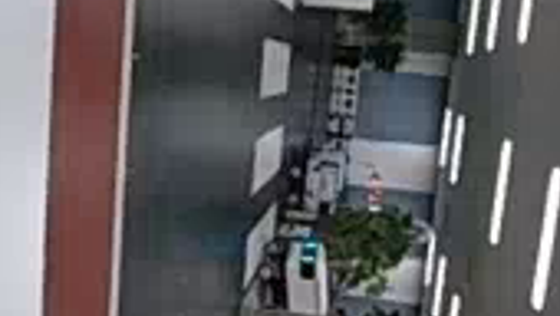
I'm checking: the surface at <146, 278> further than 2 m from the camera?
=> Yep
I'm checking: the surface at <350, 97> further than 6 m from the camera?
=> Yep
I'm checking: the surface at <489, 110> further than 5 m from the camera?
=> Yep
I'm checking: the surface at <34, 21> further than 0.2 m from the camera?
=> Yep
